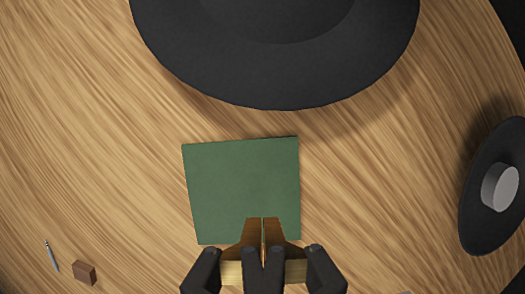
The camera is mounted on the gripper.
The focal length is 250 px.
**Question:** Robot self-check: advance 10 centimetres in gripper direction; still short of the block at (84, 272)?
**Answer:** No

**Question:** Robot self-check: advance 20 centimetres in gripper direction; still short of the plate at (275, 2)?
**Answer:** No

**Question:** Robot self-check: advance 10 centimetres in gripper direction; still short of the cylinder at (499, 186)?
**Answer:** No

